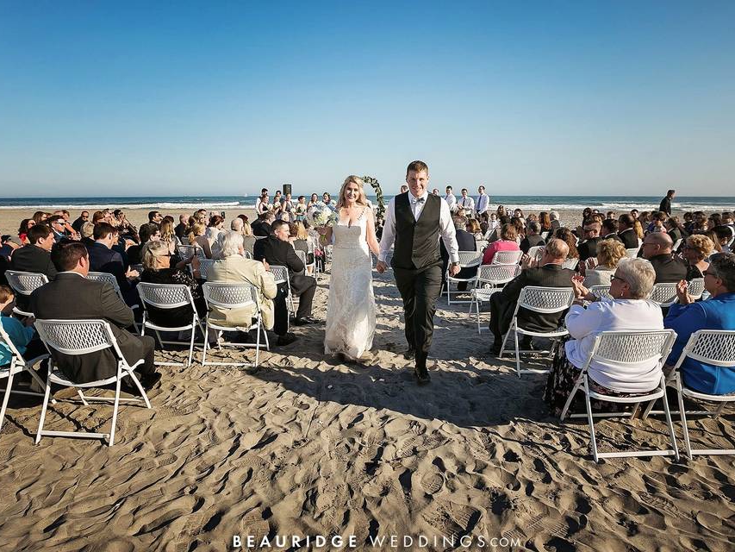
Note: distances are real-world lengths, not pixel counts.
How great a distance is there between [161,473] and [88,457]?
68 cm

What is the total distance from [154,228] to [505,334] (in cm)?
574

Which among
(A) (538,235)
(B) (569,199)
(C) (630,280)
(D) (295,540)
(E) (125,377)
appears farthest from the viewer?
(B) (569,199)

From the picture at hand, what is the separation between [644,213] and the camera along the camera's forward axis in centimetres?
1439

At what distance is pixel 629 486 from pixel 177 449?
326cm

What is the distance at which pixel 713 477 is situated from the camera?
280 cm

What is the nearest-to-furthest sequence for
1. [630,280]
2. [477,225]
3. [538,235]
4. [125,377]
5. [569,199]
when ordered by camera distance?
[630,280] < [125,377] < [538,235] < [477,225] < [569,199]

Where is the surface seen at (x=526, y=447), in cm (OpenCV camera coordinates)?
(123, 132, 315)

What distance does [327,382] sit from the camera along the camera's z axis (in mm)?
4339

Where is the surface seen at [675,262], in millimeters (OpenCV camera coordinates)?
(3715, -160, 4854)

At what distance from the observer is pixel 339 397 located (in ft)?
13.1

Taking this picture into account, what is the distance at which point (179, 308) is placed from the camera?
484cm

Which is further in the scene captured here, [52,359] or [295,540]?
[52,359]

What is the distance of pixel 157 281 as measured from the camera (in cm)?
477

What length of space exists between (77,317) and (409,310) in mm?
2953

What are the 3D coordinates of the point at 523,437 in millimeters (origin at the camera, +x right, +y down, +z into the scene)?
(1256, 1299, 3271)

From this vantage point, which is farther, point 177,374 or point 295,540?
point 177,374

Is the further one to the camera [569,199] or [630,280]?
[569,199]

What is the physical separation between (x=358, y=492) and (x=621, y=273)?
2510 mm

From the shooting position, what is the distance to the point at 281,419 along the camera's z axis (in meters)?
3.62

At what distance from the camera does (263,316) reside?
200 inches

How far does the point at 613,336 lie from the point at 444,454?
1517 millimetres

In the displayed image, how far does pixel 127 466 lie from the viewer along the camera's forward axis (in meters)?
3.02
